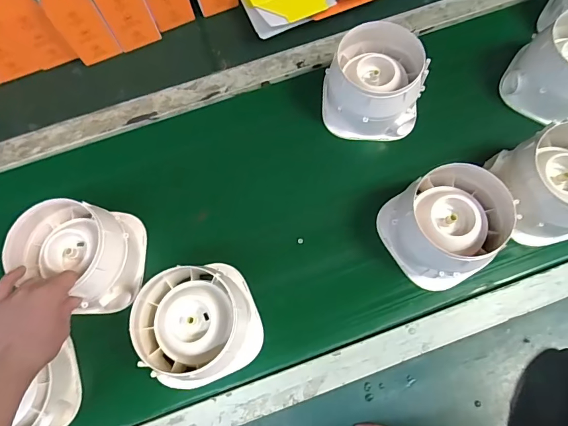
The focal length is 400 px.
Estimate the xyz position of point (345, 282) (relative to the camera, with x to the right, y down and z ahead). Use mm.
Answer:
(79, 89, 512)

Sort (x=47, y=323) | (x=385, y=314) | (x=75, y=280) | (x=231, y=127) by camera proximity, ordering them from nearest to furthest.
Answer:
(x=47, y=323) → (x=75, y=280) → (x=385, y=314) → (x=231, y=127)

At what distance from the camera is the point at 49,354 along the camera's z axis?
1.279 feet

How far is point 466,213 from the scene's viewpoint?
48.7cm

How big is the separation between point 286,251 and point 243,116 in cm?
22.3

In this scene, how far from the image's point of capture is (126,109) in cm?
61.2

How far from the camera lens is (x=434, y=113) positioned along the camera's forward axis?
60.5 centimetres

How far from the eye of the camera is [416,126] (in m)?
0.60

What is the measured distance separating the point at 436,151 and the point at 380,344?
0.927 ft

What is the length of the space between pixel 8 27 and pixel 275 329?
0.55 meters

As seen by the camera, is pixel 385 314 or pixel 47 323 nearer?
pixel 47 323

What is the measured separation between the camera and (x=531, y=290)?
0.50 metres

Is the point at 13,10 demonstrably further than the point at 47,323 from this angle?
Yes

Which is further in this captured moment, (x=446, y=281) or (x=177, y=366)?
(x=446, y=281)

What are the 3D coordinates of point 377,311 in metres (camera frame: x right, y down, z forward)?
(0.117, 0.123, 0.502)

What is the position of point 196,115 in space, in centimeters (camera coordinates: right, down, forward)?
(-13.4, -15.0, 61.6)

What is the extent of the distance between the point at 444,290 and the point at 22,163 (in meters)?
0.62

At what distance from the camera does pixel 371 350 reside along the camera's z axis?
0.49m

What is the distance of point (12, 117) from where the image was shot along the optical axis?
630mm

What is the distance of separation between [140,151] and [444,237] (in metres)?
0.45

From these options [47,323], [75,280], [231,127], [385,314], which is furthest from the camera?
[231,127]

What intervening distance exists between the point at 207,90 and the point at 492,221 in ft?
1.46

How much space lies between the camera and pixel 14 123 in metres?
0.63
